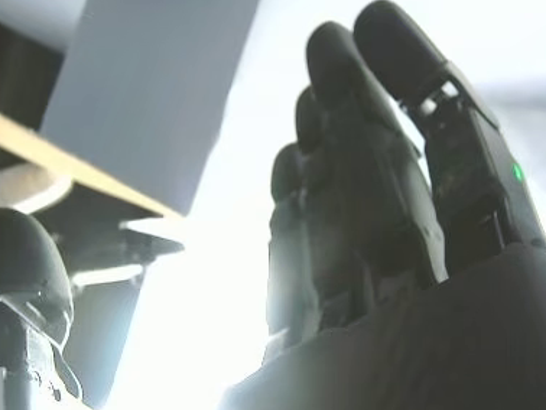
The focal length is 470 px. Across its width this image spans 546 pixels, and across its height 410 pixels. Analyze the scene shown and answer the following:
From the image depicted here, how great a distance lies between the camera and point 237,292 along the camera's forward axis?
0.570 meters

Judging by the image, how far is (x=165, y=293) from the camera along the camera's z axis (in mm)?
636

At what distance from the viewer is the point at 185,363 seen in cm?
59.1

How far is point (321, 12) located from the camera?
26.9cm
